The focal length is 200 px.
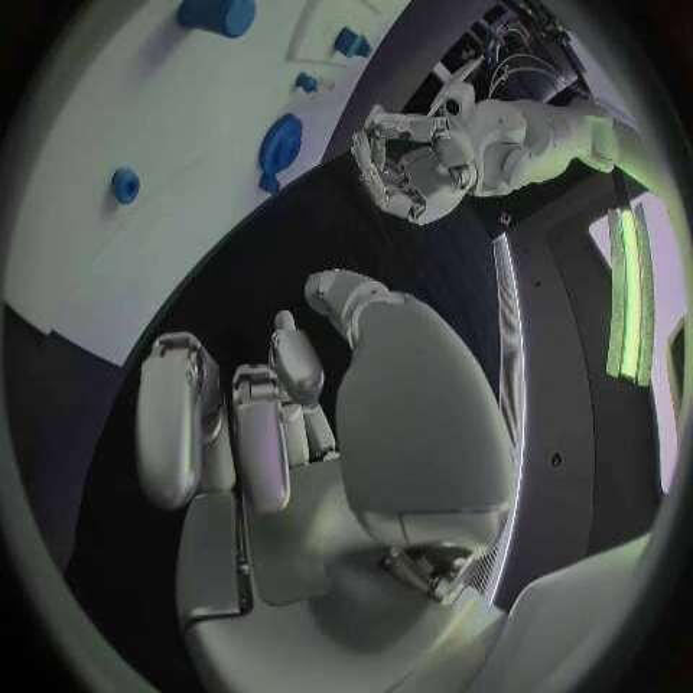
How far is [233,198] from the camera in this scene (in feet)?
0.54

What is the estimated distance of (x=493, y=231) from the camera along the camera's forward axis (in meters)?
2.11

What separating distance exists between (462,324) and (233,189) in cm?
132.7

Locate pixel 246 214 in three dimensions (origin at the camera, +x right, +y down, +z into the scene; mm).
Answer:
(-122, -134, 211)

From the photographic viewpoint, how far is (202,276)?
19.6 centimetres

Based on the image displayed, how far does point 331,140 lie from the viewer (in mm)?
269

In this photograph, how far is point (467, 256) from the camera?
4.540 feet

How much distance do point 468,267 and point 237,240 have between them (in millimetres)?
1680

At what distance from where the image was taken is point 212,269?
8.07 inches

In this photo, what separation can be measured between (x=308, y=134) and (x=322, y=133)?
0.04m

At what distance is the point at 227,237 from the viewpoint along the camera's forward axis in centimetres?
20.4

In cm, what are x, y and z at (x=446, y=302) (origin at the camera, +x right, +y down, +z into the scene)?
(60.7, -19.8, 102.7)

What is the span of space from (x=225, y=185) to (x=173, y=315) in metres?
0.13

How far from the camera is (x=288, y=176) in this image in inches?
9.53

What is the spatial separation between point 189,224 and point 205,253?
0.06 meters

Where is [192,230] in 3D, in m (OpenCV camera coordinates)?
(-0.138, -0.085, 0.137)

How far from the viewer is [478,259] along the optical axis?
1577mm

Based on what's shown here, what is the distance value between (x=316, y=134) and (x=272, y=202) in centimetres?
10.5
